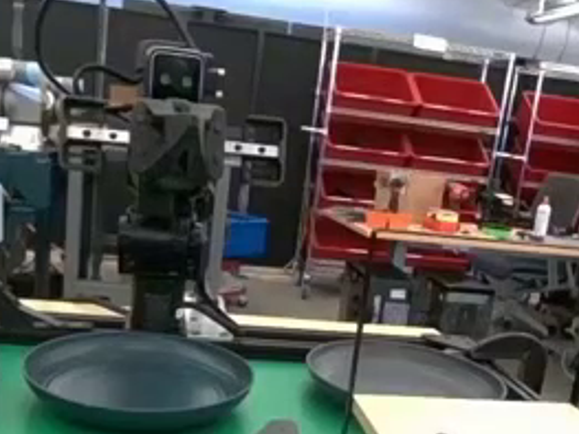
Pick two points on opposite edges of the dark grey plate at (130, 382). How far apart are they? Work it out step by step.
Actual size ≈ 18.1 cm
Opposite edges: (26, 377), (249, 386)
Size in the image = √((249 - 26)² + (386 - 377)²) = 223 px
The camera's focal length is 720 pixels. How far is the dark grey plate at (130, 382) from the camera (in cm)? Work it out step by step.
Distance = focal length · actual size / size in the image = 720 · 18.1 / 223 = 58.4 cm
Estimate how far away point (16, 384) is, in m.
0.60
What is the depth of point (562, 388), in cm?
331.8
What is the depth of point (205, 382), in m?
0.63
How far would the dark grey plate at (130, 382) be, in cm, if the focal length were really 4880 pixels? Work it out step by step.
Distance = focal length · actual size / size in the image = 4880 · 18.1 / 223 = 396.1 cm
